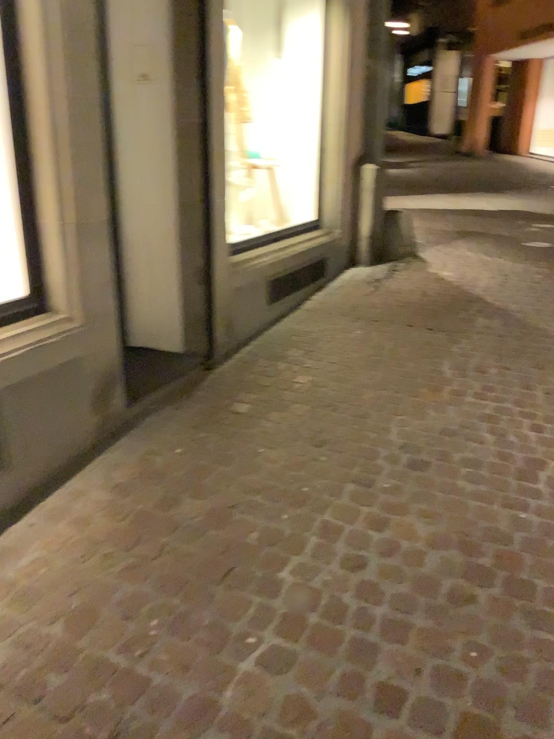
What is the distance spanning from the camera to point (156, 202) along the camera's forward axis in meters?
3.22

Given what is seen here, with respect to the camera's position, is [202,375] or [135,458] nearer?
[135,458]

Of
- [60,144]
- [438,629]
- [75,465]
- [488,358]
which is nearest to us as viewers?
[438,629]

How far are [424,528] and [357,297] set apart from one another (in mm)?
2634

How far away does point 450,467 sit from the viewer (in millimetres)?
2422

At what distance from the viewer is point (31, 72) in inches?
82.9

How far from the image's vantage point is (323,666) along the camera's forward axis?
5.13 feet

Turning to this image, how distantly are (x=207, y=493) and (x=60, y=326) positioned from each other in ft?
2.74

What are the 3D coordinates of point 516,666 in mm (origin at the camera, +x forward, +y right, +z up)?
(1563, 614, -779)

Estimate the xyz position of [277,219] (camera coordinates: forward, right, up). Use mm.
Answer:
(4910, 9, 1137)

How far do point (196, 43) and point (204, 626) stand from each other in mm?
2560

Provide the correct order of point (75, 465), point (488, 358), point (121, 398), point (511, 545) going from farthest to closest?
point (488, 358)
point (121, 398)
point (75, 465)
point (511, 545)

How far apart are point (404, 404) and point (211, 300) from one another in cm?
118

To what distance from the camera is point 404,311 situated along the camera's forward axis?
13.7 ft

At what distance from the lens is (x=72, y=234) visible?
2.29 metres

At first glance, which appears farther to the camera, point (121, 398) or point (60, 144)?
point (121, 398)

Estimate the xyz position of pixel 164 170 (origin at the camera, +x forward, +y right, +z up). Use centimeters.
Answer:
(315, -57, 98)

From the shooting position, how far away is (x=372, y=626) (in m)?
1.69

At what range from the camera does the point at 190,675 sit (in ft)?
5.04

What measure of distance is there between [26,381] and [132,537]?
2.18ft

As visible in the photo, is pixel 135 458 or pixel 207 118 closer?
pixel 135 458

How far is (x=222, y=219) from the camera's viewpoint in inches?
129

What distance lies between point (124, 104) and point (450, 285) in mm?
2769
